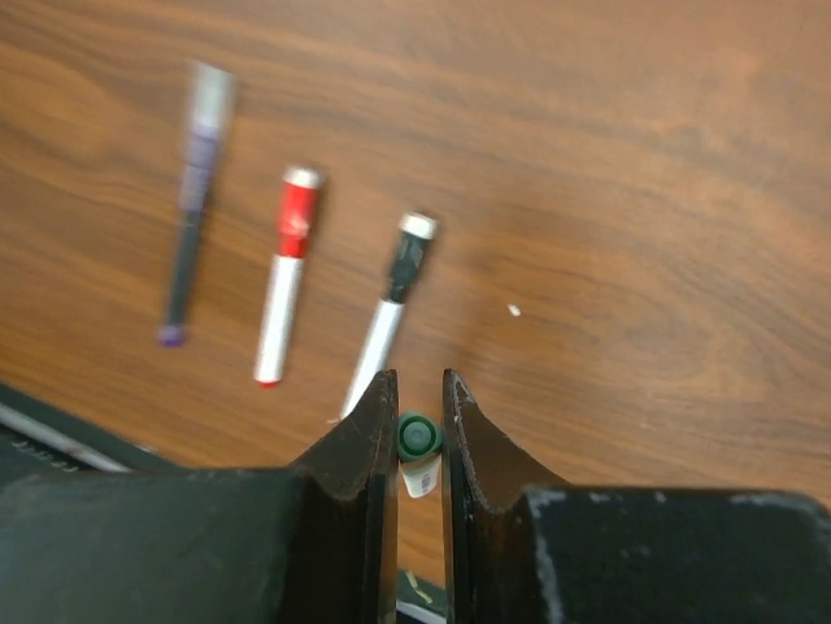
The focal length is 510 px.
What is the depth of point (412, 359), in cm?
24.8
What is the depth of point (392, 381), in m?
0.134
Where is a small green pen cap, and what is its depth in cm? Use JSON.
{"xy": [420, 436], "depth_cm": 12.1}
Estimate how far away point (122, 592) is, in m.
0.029
